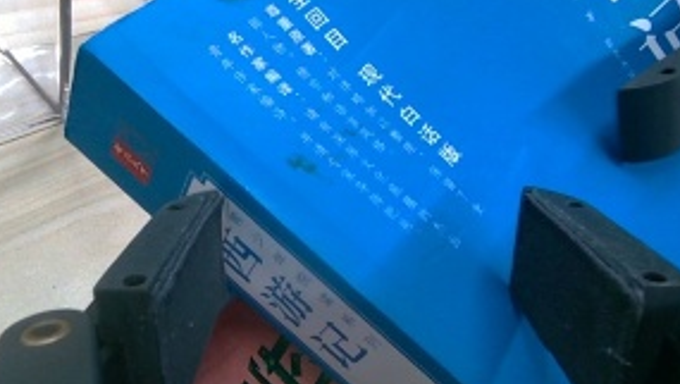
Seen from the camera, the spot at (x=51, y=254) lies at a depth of 0.171 m.
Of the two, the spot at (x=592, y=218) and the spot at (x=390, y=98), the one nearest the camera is the spot at (x=592, y=218).
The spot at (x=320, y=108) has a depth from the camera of 0.099 m.
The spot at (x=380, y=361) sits 0.089 m from the camera.
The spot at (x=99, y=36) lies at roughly 0.090 m from the camera.
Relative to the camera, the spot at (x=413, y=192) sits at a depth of 0.098 m.
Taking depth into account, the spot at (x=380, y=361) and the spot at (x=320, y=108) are 0.047 m apart.
